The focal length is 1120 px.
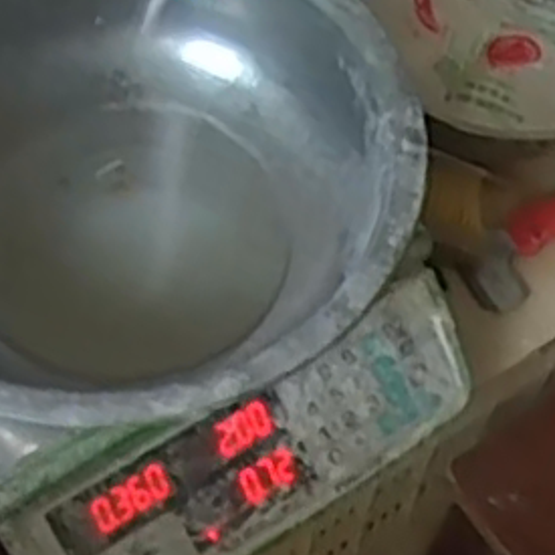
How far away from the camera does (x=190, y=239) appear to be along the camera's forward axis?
0.72m

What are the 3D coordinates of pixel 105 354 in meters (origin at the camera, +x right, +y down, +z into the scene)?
(-0.103, 0.046, 0.672)

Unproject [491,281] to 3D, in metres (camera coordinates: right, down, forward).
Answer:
(0.157, 0.003, 0.826)

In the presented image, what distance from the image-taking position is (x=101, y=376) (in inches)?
26.14

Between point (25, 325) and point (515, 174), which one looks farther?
point (515, 174)

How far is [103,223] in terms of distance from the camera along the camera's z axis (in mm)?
719

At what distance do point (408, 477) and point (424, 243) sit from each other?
325 millimetres

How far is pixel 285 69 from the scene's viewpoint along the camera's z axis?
727 mm

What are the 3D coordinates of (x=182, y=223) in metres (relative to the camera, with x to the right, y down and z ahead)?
(-0.061, -0.035, 0.725)

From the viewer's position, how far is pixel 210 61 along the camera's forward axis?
72.5 cm

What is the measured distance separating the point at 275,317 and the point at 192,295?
0.05 meters

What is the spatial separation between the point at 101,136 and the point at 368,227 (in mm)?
198

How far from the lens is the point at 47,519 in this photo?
0.65m

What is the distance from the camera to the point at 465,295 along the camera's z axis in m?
0.81

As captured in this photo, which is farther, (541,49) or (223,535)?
(541,49)

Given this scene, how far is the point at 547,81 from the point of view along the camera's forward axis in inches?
35.19

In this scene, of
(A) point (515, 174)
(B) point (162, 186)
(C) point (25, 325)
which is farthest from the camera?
(A) point (515, 174)

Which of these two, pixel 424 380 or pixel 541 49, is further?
pixel 541 49

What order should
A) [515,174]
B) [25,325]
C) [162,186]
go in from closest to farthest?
[25,325] < [162,186] < [515,174]

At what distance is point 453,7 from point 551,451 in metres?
0.36

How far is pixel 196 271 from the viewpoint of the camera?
71.0 cm

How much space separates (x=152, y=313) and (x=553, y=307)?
31.1 cm

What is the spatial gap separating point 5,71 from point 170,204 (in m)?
0.13
